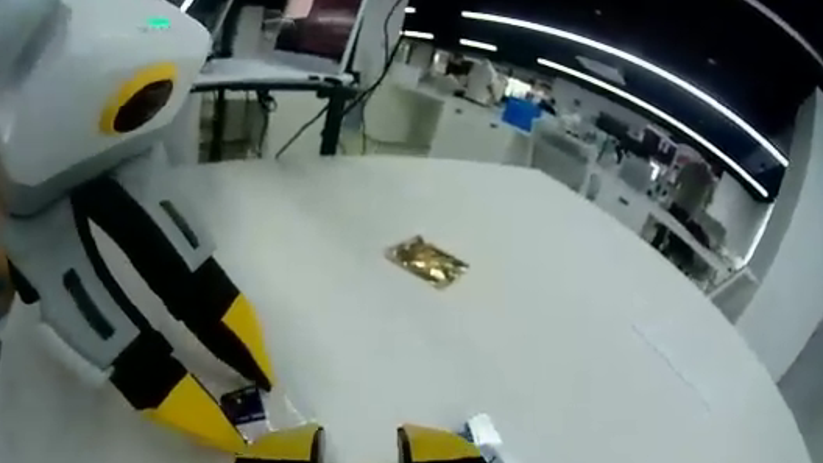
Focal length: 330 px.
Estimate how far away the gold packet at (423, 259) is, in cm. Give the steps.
Physical size: about 6.7 cm
Edge pixels: (397, 244), (456, 278)
Apparent size = sqrt((456 - 397)^2 + (278 - 244)^2) = 68 px
Distance = focal length * physical size / apparent size = 330 * 6.7 / 68 = 32.5 cm
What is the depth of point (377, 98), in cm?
301.9
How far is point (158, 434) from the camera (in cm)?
13.0
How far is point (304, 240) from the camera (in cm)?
29.4
